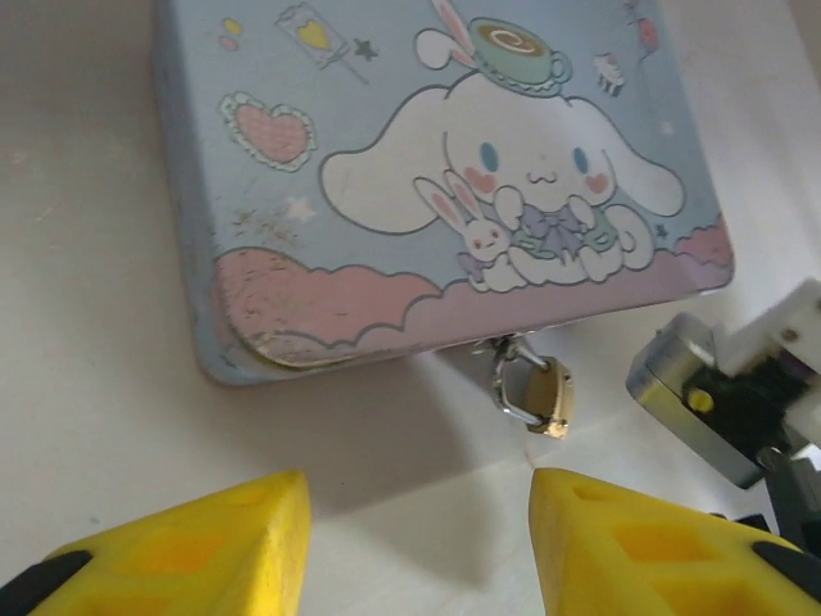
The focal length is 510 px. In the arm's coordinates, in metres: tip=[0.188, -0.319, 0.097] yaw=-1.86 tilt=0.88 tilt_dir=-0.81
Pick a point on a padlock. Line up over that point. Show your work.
Padlock: at (545, 395)
Where the gripper would land: (289, 479)
Gap right in the picture ≈ 0.092 m
Gap up in the picture ≈ 0.028 m
Picture right, in the arm's axes = (cos(yaw), sin(yaw)) = (cos(-1.86), sin(-1.86)) = (-0.285, -0.958)
Picture up, in the arm's axes = (-sin(yaw), cos(yaw)) = (0.958, -0.285)
Move = gap right × picture right + gap up × picture up = 0.092 × (-0.285, -0.958) + 0.028 × (0.958, -0.285) = (0.001, -0.096) m
New position = tip + move = (0.188, -0.319) + (0.001, -0.096) = (0.189, -0.415) m
Distance to move = √(0.001² + (-0.096)²) = 0.096 m
Already lined up (within 0.02 m)? 0.096 ≥ 0.02, so no
